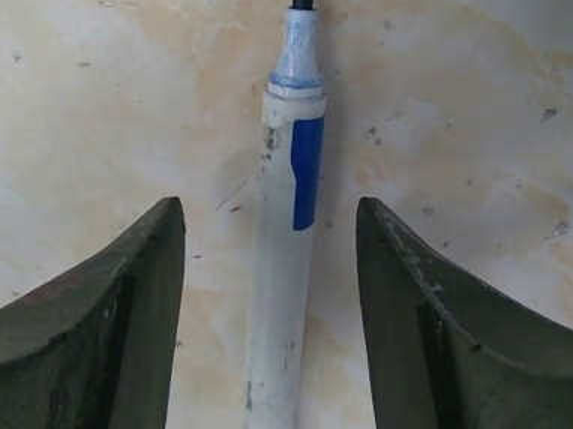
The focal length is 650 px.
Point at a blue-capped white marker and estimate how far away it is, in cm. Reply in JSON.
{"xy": [294, 102], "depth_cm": 14.6}
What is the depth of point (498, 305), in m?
0.09
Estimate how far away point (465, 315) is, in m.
0.08
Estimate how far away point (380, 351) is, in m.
0.11
